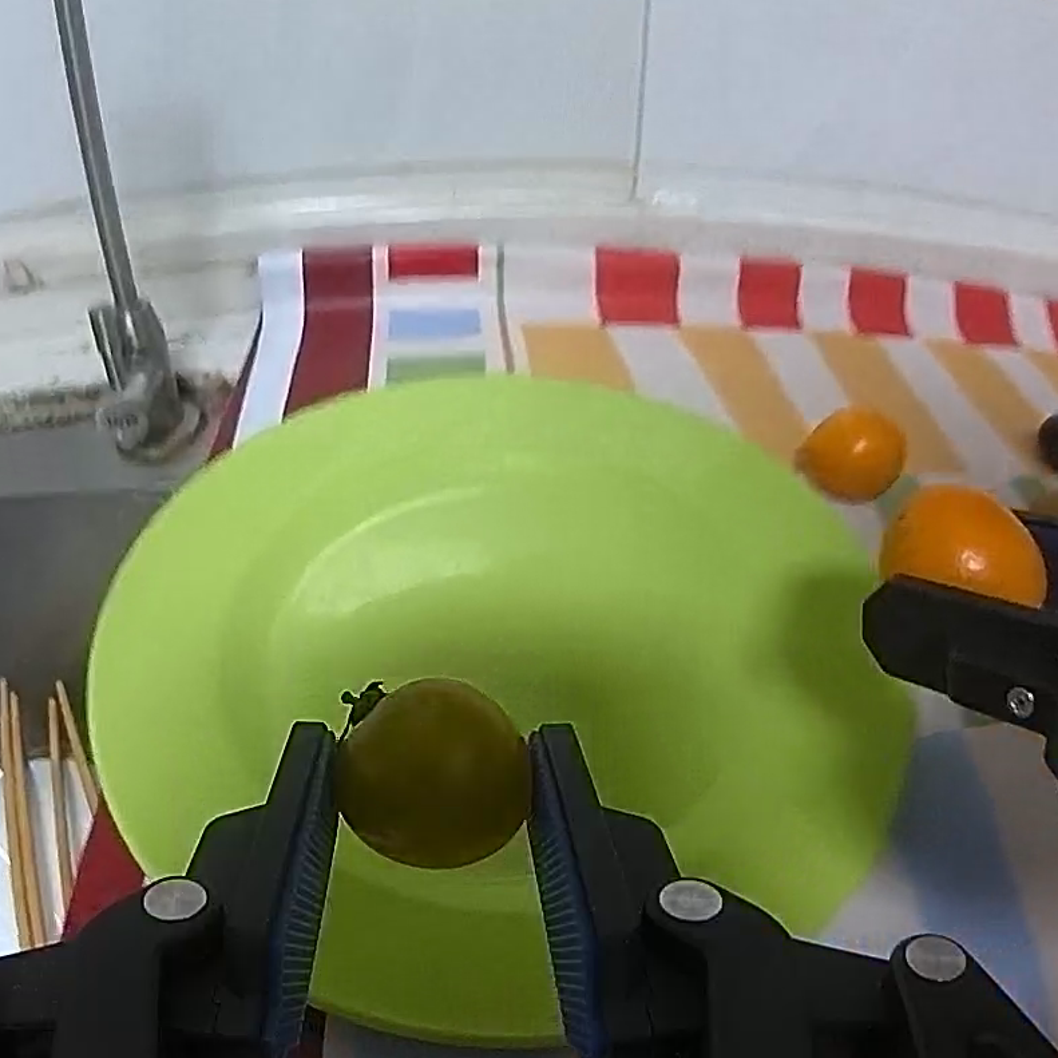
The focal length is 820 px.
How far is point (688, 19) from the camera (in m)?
0.303
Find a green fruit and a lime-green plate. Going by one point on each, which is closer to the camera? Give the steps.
Green fruit: at (428, 761), depth ≈ 10.8 cm
Lime-green plate: at (607, 562), depth ≈ 24.5 cm
Comparison: 10.8 < 24.5
Closer to the camera: green fruit
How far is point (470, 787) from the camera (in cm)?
10.8
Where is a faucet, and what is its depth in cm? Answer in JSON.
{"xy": [146, 411], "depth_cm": 29.9}
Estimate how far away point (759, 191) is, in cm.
36.1
